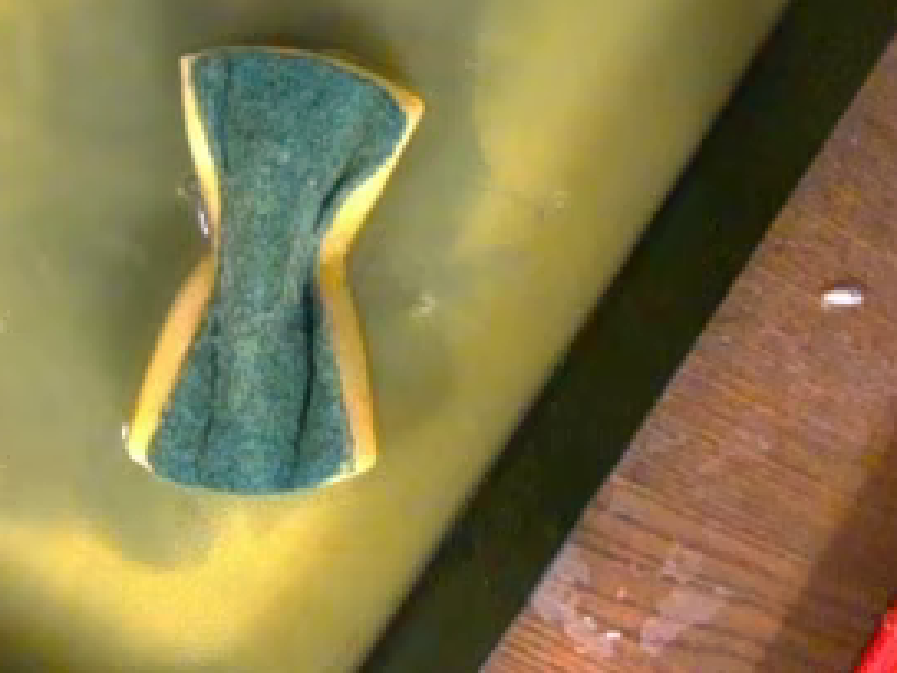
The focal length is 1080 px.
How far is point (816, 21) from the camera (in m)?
0.249
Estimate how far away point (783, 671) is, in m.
0.279
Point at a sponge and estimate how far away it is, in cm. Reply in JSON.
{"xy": [248, 423], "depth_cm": 21.9}
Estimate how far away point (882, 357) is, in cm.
27.7
